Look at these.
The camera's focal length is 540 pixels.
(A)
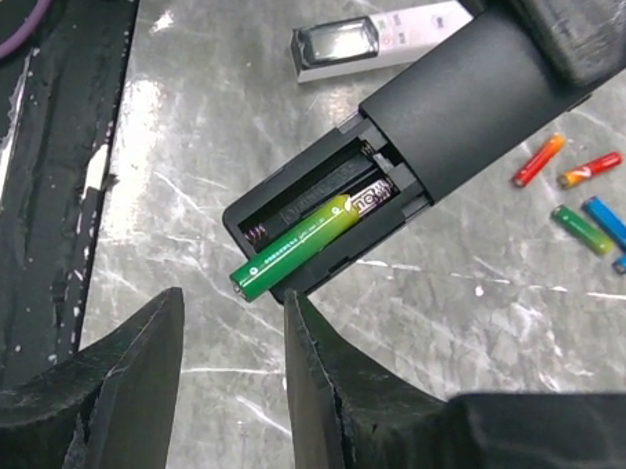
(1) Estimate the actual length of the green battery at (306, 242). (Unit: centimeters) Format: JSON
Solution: {"answer_cm": 5.6}
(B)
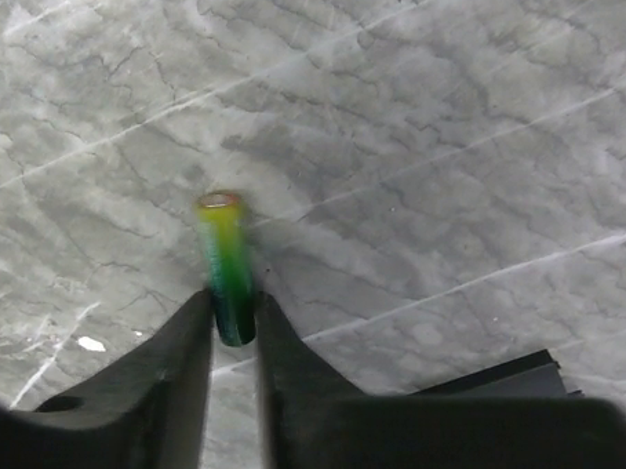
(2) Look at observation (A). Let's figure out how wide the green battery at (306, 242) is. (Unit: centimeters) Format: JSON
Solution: {"answer_cm": 1.0}
